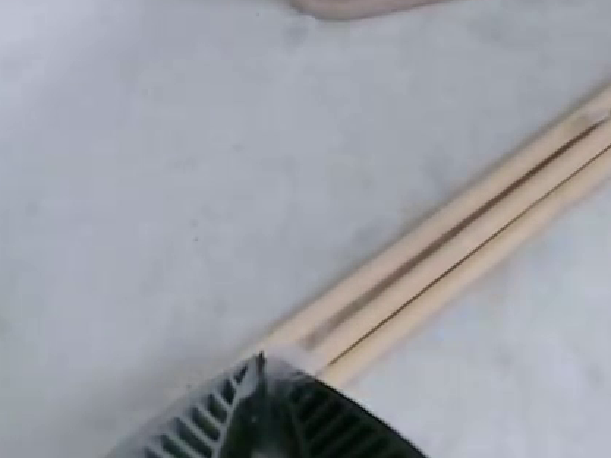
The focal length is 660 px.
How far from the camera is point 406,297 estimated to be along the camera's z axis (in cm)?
14.5

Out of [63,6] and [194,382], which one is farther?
[63,6]

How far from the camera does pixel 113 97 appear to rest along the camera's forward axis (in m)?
0.176

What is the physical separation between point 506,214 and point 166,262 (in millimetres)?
79

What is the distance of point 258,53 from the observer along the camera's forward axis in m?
0.176

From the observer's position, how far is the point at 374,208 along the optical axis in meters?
0.156

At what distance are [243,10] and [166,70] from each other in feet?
0.089

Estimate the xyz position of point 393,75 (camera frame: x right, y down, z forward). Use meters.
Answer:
(0.022, -0.039, 0.169)

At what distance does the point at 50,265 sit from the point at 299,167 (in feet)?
0.212

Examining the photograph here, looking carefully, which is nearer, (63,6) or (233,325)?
(233,325)

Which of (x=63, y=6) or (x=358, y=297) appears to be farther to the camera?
(x=63, y=6)

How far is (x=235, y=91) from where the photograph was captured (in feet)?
0.565

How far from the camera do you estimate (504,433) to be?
0.134 meters

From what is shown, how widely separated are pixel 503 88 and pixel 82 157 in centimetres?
10.7

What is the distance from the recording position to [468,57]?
0.553ft

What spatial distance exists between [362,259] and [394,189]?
0.019m

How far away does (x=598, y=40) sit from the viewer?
167 millimetres

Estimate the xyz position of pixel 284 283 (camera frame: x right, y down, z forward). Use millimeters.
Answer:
(-5, 12, 151)

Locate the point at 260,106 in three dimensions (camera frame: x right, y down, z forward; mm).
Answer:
(-12, -31, 170)

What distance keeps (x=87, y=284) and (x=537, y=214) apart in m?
0.105

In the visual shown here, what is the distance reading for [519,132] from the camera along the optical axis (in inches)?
6.27
